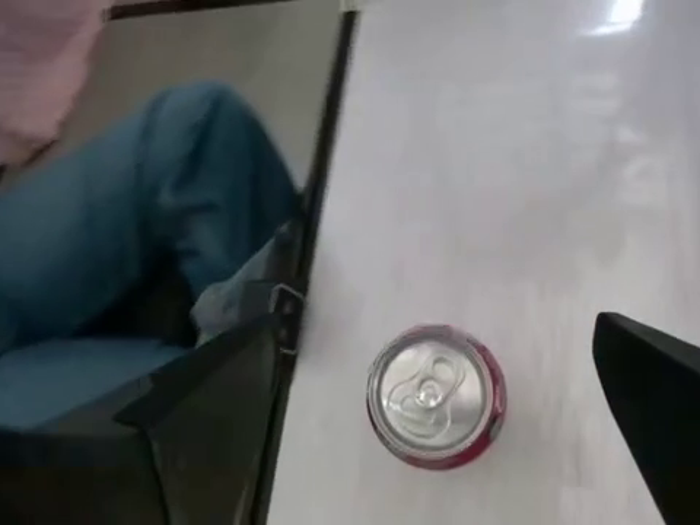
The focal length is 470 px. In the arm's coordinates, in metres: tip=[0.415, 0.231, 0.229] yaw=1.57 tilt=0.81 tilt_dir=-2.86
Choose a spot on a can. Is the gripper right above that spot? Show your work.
Can: at (438, 394)
Going straight down, the gripper lands at: (486, 397)
Gap right in the picture ≈ -0.021 m
Gap up in the picture ≈ 0.002 m
Picture right, in the arm's axes = (cos(yaw), sin(yaw)) = (cos(1.57), sin(1.57)) = (0.001, 1.000)
Picture up, in the arm's axes = (-sin(yaw), cos(yaw)) = (-1.000, 0.001)
Move = gap right · picture right + gap up · picture up = -0.021 · (0.001, 1.000) + 0.002 · (-1.000, 0.001) = (-0.002, -0.021) m
Target = tip + move = (0.415, 0.231) + (-0.002, -0.021) = (0.413, 0.210) m
Length of the move = √((-0.002)² + (-0.021)²) = 0.021 m
Lined up (within 0.02 m)? 0.021 ≥ 0.02, so no
